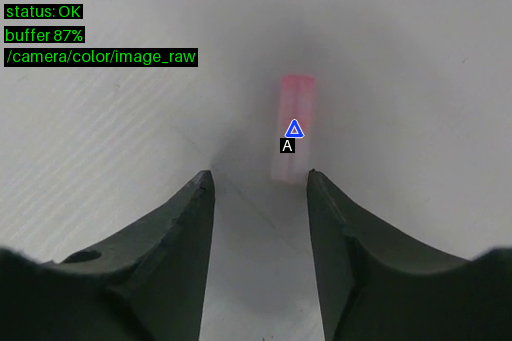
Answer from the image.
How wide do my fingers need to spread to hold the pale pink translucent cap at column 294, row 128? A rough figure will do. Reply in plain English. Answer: Probably around 12 mm.
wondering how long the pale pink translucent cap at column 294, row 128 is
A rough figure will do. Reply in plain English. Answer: About 41 mm, I think.
